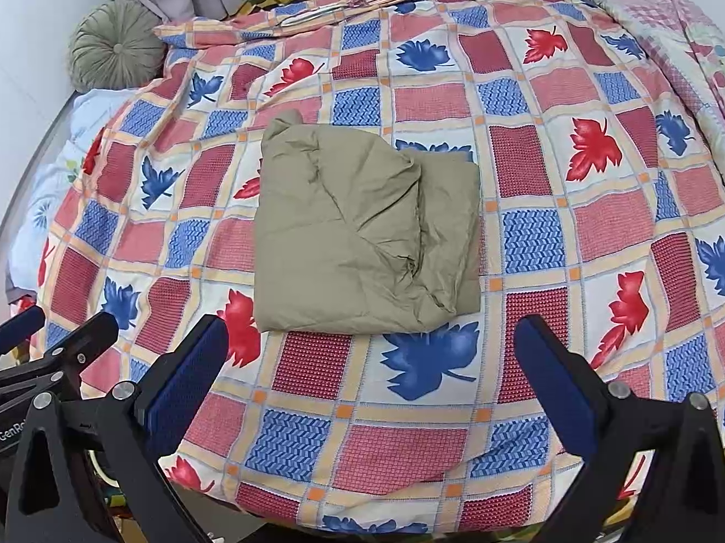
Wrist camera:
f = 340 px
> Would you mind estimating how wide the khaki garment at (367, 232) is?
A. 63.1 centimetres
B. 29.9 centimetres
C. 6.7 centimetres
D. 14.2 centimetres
B
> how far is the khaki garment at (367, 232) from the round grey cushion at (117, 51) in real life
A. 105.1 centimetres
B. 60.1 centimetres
A
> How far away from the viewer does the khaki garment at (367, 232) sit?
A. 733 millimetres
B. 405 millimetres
B
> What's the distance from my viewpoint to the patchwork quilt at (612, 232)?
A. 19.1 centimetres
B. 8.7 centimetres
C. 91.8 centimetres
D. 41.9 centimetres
D
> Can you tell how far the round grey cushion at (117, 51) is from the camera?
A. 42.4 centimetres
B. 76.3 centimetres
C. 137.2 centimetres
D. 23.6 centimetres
B
